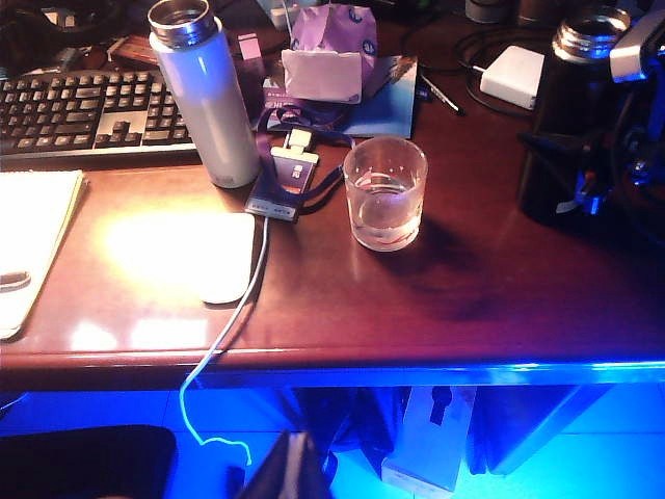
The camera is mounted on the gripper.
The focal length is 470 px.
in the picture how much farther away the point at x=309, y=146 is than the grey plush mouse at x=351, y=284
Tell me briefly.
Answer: I can't spot any grey plush mouse.
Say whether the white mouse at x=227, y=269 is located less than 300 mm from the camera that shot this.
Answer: no
